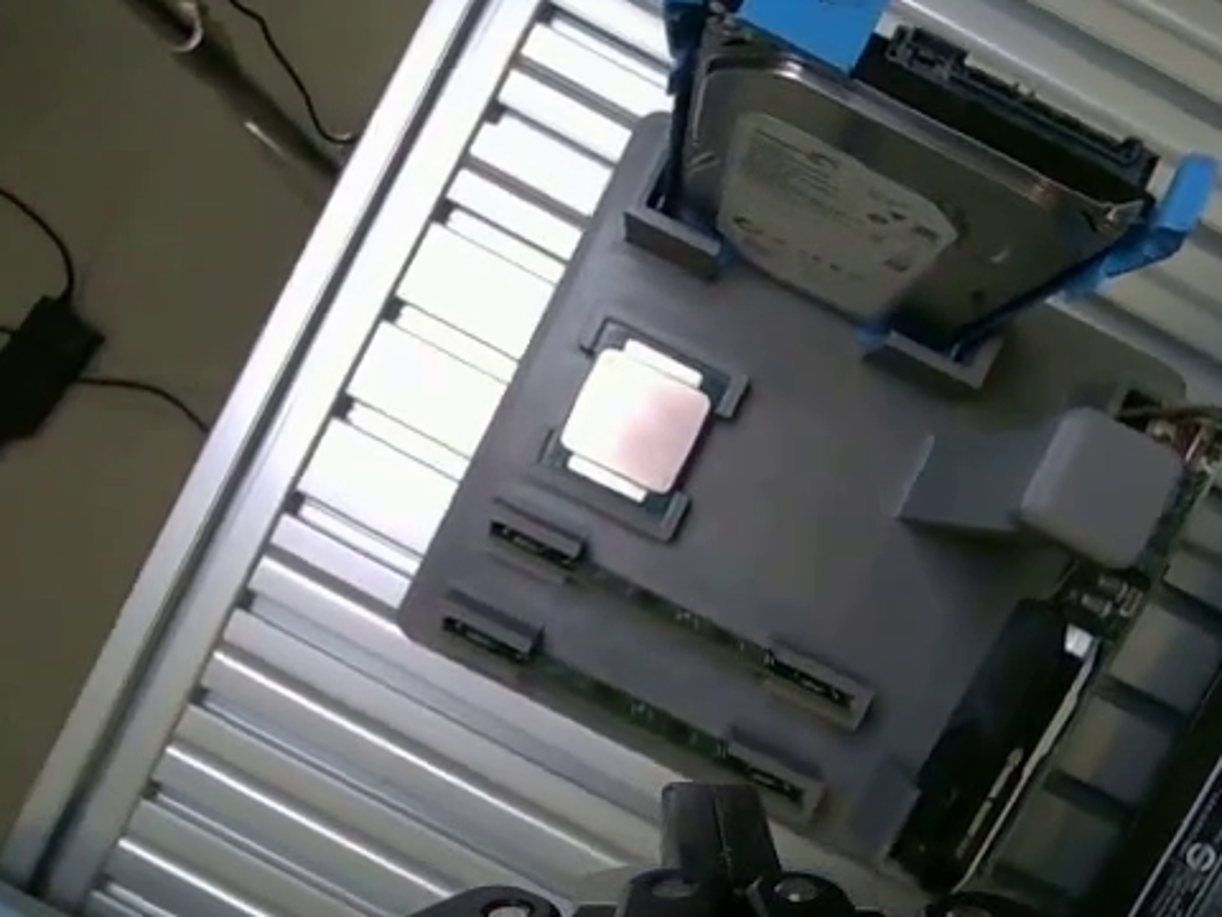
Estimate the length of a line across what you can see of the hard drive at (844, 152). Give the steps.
True size ≈ 10.0 cm
Edge pixels: (693, 75), (1076, 271)
Size in pixels = √((1076 - 693)² + (271 - 75)²) = 430 px
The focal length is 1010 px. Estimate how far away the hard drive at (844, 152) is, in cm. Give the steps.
Depth = focal length · true size / size in pixels = 1010 · 10.0 / 430 = 23.5 cm
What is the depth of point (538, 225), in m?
0.362
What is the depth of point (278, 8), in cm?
119.2
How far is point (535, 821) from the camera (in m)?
0.370
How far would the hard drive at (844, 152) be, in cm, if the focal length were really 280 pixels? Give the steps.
Depth = focal length · true size / size in pixels = 280 · 10.0 / 430 = 6.5 cm
